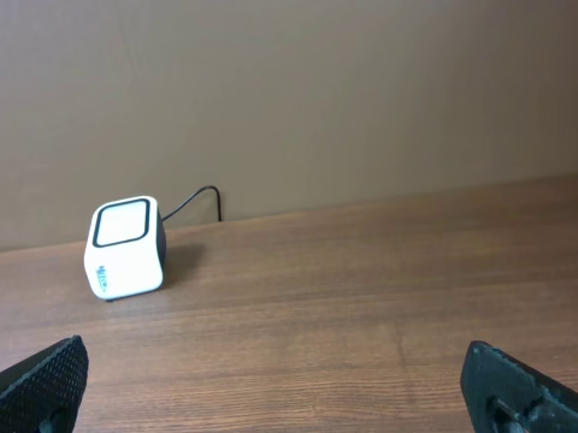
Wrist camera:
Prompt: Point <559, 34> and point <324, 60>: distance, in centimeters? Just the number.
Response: 31.4

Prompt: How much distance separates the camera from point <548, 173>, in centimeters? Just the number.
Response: 62.1

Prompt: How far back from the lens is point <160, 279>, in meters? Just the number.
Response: 0.482

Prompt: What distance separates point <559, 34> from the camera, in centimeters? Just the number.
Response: 53.0

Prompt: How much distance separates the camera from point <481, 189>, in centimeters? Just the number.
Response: 61.6

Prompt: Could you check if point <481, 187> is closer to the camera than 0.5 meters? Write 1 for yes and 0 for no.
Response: 0

